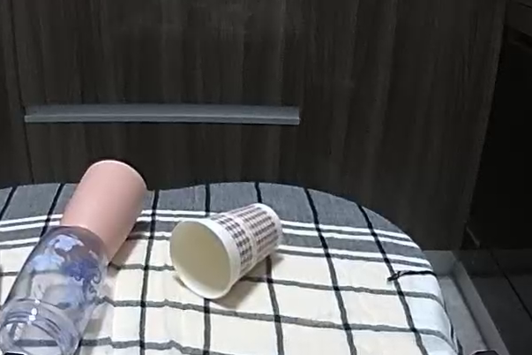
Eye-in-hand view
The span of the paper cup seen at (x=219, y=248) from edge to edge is 0.058m.
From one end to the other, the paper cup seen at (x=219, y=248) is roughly 0.100m.
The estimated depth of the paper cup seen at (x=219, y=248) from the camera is 0.447m.
